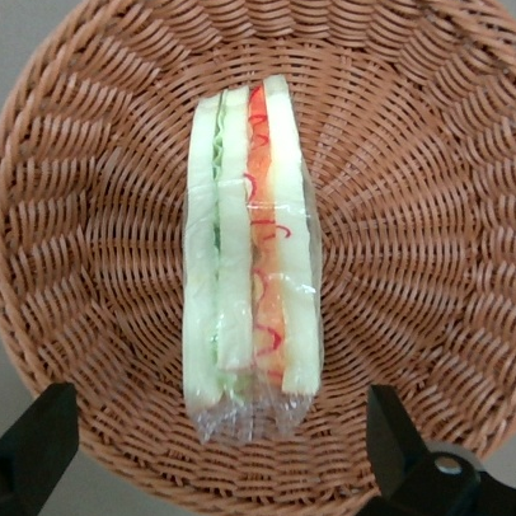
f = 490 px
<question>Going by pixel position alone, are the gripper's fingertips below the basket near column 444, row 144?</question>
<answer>Yes</answer>
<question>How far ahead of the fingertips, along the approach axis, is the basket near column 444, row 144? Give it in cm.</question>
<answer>Approximately 11.1 cm</answer>
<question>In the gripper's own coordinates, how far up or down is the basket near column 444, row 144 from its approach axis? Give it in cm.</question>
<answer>Up 8.3 cm</answer>
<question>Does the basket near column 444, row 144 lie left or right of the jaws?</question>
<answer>Right</answer>
